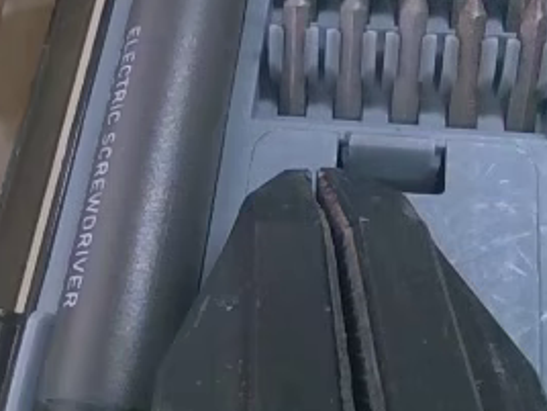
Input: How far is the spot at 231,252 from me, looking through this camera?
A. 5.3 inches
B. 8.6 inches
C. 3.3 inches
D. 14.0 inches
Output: C.
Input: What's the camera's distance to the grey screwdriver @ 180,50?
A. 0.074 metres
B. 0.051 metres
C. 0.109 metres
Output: C.
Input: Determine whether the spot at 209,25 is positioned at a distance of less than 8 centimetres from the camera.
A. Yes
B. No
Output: B.
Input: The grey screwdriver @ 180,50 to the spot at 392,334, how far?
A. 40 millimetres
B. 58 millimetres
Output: B.
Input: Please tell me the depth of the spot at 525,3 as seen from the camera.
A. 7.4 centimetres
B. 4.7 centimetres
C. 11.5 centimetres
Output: C.
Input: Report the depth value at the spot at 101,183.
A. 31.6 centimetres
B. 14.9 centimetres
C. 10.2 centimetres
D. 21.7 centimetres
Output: C.
